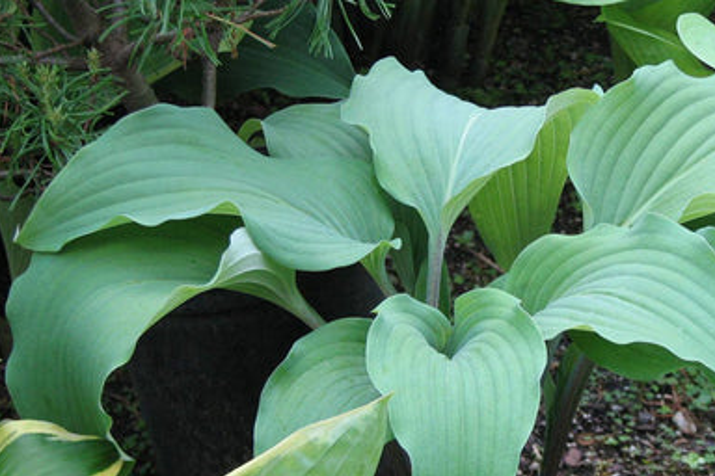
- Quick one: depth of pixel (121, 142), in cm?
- 128.2 cm.
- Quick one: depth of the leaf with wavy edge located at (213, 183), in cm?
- 128.4 cm.
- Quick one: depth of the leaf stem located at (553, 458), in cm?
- 137.8 cm.
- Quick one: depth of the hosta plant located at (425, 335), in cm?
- 122.3 cm.
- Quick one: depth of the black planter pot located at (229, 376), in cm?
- 144.1 cm.
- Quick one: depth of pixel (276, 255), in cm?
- 122.9 cm.
